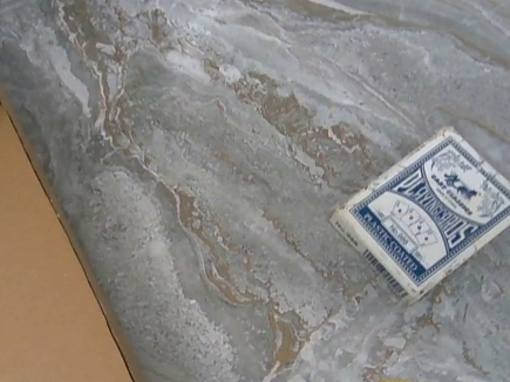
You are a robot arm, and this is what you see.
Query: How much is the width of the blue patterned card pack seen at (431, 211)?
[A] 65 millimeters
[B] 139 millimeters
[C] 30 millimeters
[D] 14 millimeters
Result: A
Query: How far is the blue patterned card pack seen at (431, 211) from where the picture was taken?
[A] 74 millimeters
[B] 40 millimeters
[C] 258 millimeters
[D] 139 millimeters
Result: C
